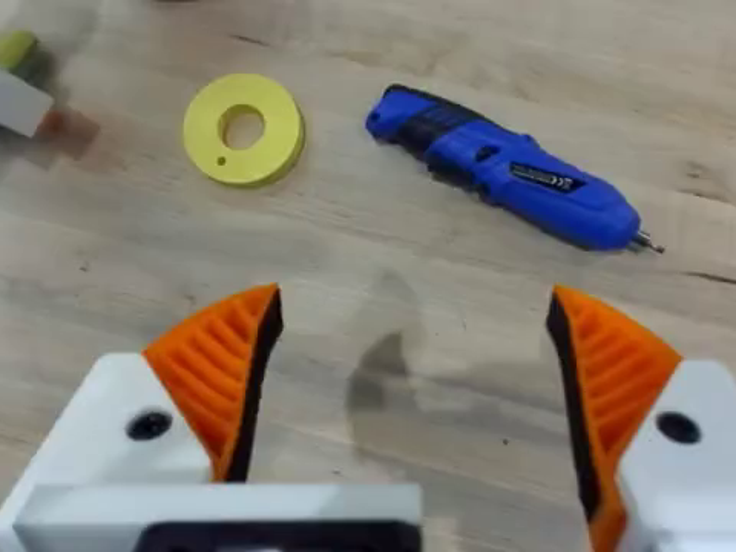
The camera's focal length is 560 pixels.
Input: What's the distance to the screwdriver seen at <508, 166> from the camera position?
Output: 381 millimeters
Input: As seen in the photo, which lies farther from the camera: the point at <434, 190> or the point at <606, 201>?
Output: the point at <434, 190>
Input: For this image, is the point at <345, 335> less than 200 millimeters away from the camera?
Output: no
Input: Would you say the point at <420, 471> is behind the point at <72, 118>, depth-wise, from the camera's view?
Output: no
Input: Find the distance between the point at <216, 269> and the camera.
Output: 431 millimeters
Input: How far is the point at <549, 469> from where the picture was taken?
Output: 387 millimeters
